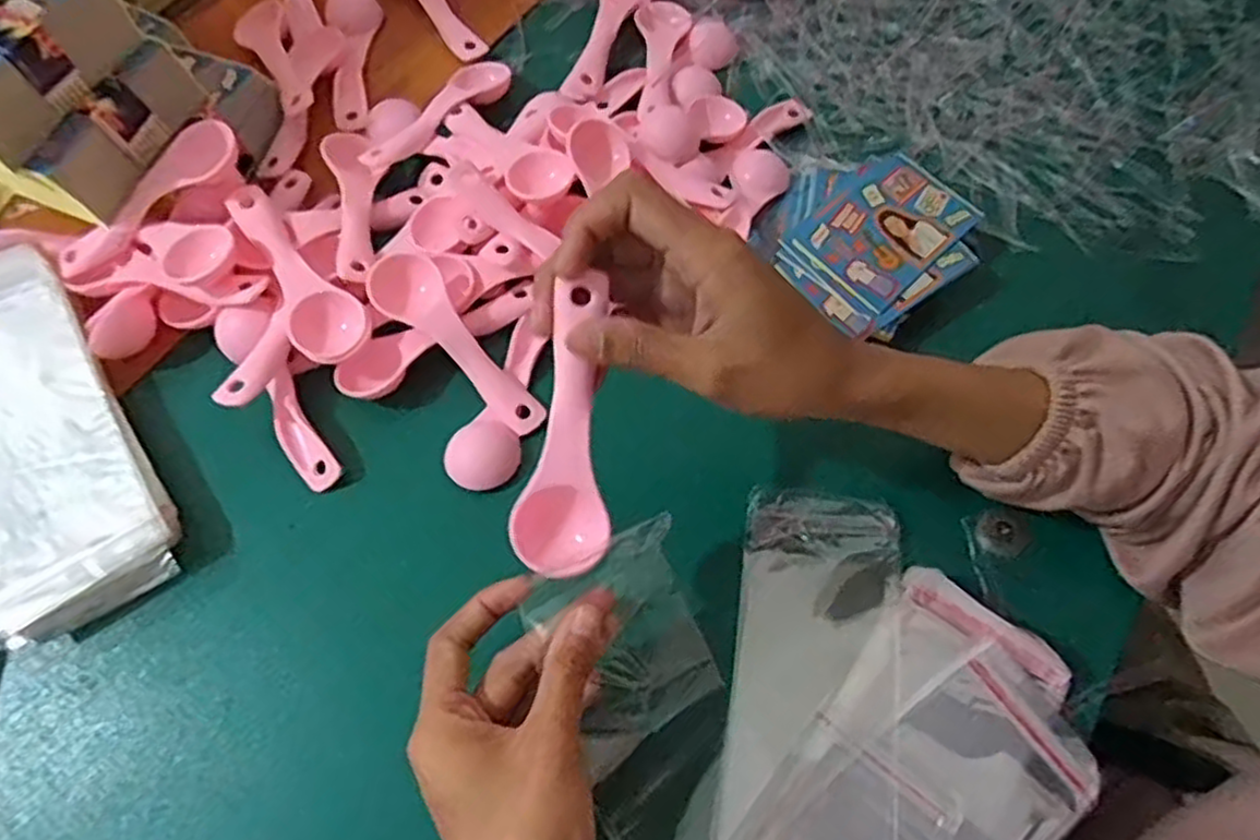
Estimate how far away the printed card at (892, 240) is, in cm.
41.2
